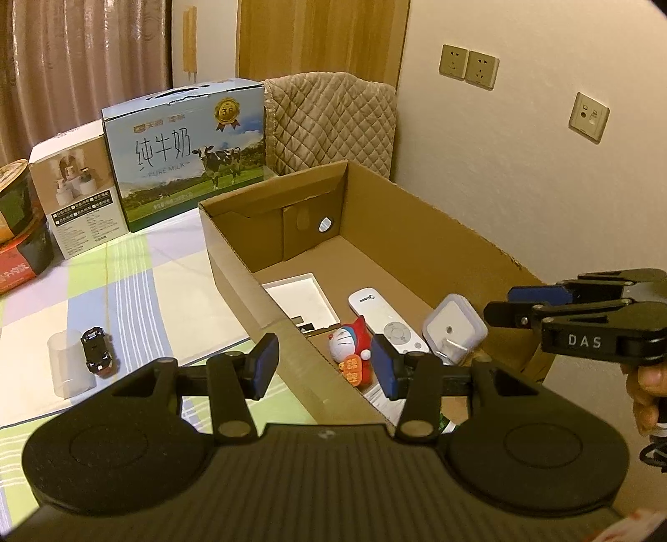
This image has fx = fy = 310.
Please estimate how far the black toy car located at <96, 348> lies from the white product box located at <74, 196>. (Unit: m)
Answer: 0.246 meters
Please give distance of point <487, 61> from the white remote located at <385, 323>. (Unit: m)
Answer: 0.691 meters
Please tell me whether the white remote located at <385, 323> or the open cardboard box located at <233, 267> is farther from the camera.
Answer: The white remote
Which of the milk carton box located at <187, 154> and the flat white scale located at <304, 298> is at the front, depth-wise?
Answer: The flat white scale
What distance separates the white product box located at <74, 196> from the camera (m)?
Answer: 0.351 meters
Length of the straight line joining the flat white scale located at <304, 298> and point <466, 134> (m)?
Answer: 0.651 meters
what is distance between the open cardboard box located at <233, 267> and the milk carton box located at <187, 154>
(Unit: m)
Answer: 0.293 meters
